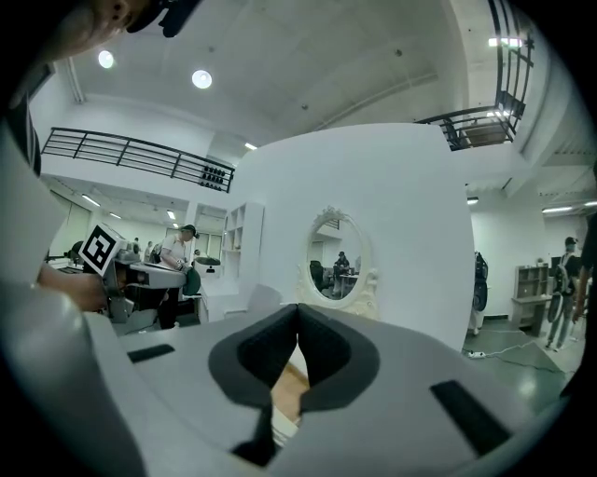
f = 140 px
measured depth of the surface at (312, 279) (mm)	1091
d(the surface at (266, 175), the surface at (411, 141)) (mm)	1852
the surface at (372, 159) vs the surface at (407, 317) depth delta (mm)	270
estimated depth of the surface at (168, 204) (mm)	3595
farthest of the surface at (266, 175) and the surface at (411, 141)	surface at (266, 175)
